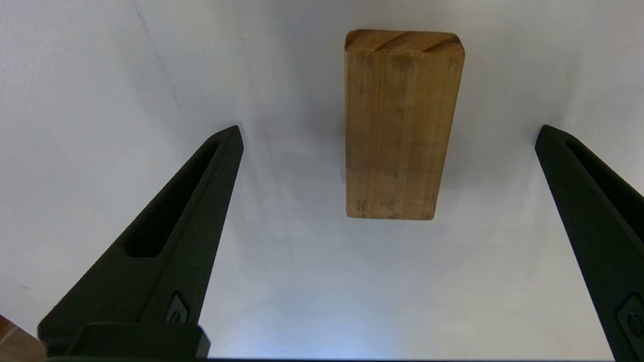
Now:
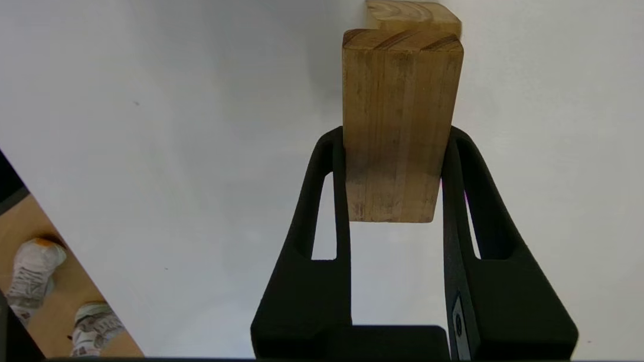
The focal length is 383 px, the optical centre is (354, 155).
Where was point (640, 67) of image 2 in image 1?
out of view
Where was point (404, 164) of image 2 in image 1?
moved
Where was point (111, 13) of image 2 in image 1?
out of view
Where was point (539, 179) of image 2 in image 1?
out of view
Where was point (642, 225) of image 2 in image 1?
out of view
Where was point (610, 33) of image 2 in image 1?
out of view
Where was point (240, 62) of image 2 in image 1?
out of view
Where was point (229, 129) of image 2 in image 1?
out of view
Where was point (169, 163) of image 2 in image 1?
out of view
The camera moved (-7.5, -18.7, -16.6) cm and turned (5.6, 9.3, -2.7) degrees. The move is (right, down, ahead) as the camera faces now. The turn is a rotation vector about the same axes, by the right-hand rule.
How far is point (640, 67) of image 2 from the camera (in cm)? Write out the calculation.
Match in image 1: out of view, so can't triangulate
Depth by eye ≈ 20.1 cm
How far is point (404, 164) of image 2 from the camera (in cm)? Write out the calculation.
Match in image 1: it moved, so can't triangulate
Depth by eye ≈ 12.6 cm
